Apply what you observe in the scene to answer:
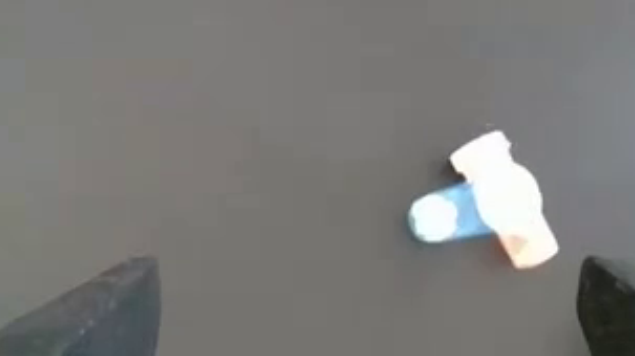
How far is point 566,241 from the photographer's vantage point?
0.360 meters

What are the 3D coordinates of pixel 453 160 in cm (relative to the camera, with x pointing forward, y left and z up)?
(32.7, -6.5, 0.9)

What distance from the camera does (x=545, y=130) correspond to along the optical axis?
36.7 centimetres

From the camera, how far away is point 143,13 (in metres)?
0.283

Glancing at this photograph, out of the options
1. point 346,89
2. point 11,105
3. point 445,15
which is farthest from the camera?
point 445,15

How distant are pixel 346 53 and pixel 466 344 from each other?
0.149m

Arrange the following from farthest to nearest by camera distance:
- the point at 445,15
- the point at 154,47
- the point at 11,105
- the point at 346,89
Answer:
the point at 445,15 > the point at 346,89 > the point at 154,47 > the point at 11,105

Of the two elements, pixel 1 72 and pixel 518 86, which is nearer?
pixel 1 72

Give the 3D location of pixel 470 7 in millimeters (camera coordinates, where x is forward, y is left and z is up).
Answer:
(360, -81, 90)

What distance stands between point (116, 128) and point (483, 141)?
16.8 centimetres

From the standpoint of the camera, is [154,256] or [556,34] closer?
[154,256]

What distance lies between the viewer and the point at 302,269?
0.962 feet

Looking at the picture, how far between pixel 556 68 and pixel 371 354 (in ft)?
0.635

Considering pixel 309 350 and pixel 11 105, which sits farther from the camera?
pixel 309 350

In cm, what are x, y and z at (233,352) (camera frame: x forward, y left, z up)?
(27.4, 3.4, -7.1)

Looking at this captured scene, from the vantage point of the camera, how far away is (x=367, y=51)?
328mm

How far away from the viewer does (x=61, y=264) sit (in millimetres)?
251

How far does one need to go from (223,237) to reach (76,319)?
0.657ft

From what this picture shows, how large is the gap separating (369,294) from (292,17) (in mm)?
131

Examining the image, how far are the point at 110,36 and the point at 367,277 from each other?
0.498ft

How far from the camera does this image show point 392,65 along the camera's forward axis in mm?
332

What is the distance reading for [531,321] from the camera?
0.340 meters

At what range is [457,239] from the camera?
33.2 cm
